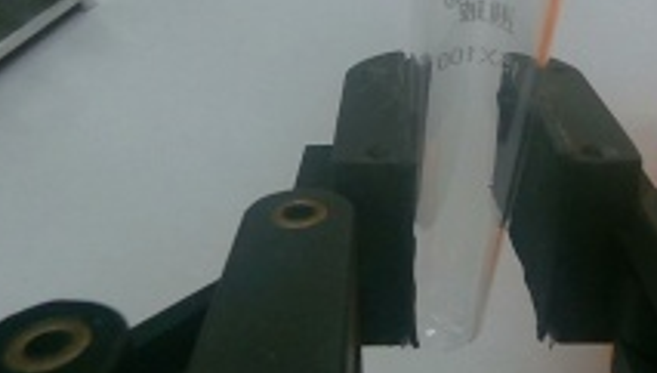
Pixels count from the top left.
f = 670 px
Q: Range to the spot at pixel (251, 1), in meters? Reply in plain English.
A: In this image, the depth of the spot at pixel (251, 1) is roughly 0.310 meters.
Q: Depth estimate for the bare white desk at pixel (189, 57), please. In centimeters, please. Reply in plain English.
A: The bare white desk at pixel (189, 57) lies at roughly 29.4 centimeters from the camera.
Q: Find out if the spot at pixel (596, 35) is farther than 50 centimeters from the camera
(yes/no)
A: No.
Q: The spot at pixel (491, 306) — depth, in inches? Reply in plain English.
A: Along the camera's viewing axis, the spot at pixel (491, 306) is 8.1 inches out.
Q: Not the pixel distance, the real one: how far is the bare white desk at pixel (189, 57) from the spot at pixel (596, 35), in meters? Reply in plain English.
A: Measured point to point, the bare white desk at pixel (189, 57) and the spot at pixel (596, 35) are 0.173 meters apart.
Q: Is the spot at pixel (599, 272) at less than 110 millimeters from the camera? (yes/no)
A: Yes.
